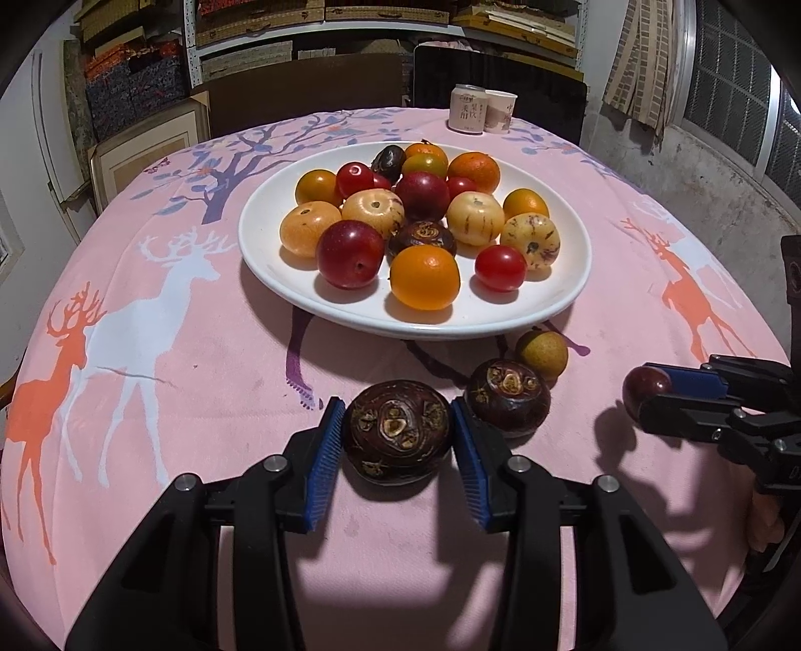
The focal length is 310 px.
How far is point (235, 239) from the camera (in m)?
0.227
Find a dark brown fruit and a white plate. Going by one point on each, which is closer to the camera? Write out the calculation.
Dark brown fruit: pixel (396, 430), depth ≈ 10.2 cm
White plate: pixel (479, 313), depth ≈ 17.3 cm
Comparison: 10.2 < 17.3
Closer: dark brown fruit
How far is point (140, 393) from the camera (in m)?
0.132
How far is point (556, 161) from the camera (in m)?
0.392
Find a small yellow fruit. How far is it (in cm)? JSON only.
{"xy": [543, 349], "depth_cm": 14.1}
